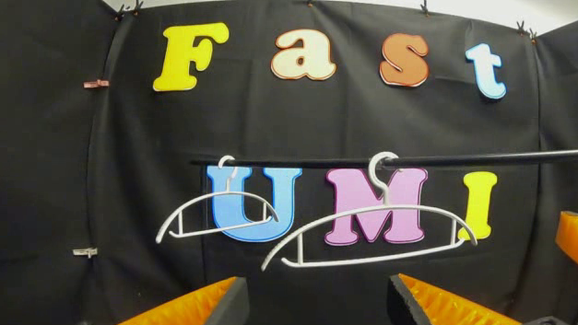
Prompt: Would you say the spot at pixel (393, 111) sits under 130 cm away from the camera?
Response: Yep

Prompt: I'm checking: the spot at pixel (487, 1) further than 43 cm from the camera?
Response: Yep

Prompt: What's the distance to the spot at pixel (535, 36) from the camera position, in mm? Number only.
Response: 926

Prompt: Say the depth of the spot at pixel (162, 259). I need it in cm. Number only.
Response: 97.2

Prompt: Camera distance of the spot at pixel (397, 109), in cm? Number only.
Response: 97.4

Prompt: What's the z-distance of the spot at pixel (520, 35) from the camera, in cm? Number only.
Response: 92.5

